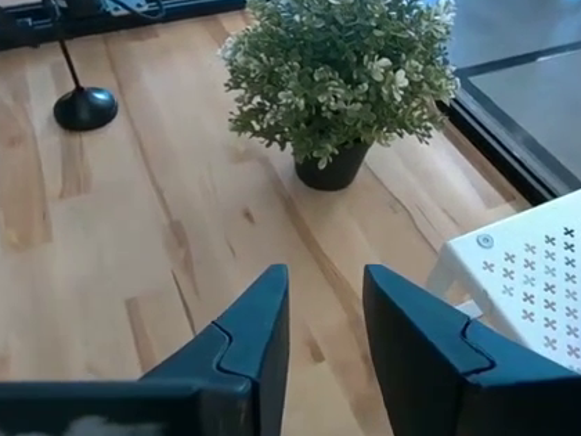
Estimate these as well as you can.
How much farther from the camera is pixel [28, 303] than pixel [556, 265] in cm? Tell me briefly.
Around 11.0 cm deeper.

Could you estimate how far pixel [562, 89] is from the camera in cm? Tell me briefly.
Looks like 213.8 cm.

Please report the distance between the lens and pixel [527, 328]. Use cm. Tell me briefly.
That's 22.9 cm.

